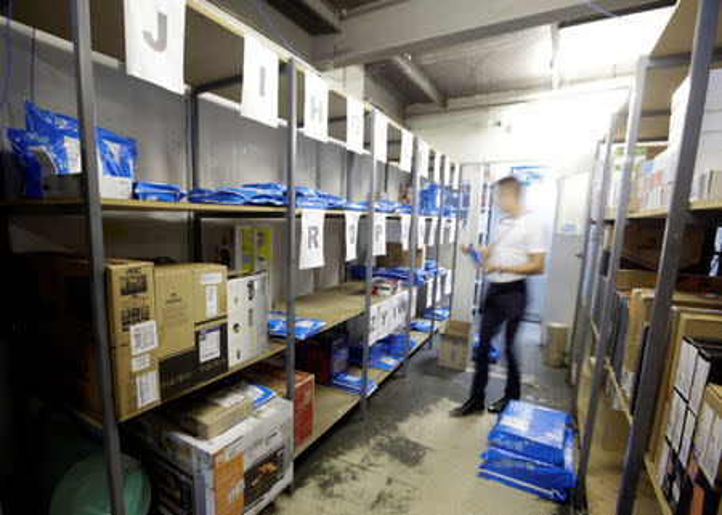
<question>Tell me the distance between the camera and the brown box with logo located at (190, 324). Use a full sentence.</question>
<answer>The range from the camera to the brown box with logo located at (190, 324) is 1.47 m.</answer>
<question>how far away is the dark trousers located at (491, 323) from the camera in this shot
Use a full sentence.</question>
<answer>The camera sees the dark trousers located at (491, 323) at a depth of 2.74 m.</answer>
<question>Need depth of the point at (535, 247) from the camera. Use a full sentence.</question>
<answer>Looking through the camera, the point at (535, 247) is about 2.54 m away.</answer>
<question>What is the distance between the dark trousers located at (491, 323) and the stacked blue parcel located at (531, 451), measured point to point? Use a full sentence.</question>
<answer>From the dark trousers located at (491, 323) to the stacked blue parcel located at (531, 451) it is 0.85 m.</answer>
<question>Can you see whether the cardboard box located at (79, 331) or the stacked blue parcel located at (531, 451) is farther from the camera? Use a full sentence.</question>
<answer>Of the cardboard box located at (79, 331) and the stacked blue parcel located at (531, 451), the one with the larger depth is the stacked blue parcel.</answer>
<question>the blue bag on shelf located at (69, 143) further from lens than the blue plastic package on floor located at (531, 470)
Yes or no?</question>
<answer>No</answer>
<question>What's the camera's distance to the point at (141, 276)? Use a full sentence.</question>
<answer>From the viewpoint of this photo, the point at (141, 276) is 1.30 m away.</answer>
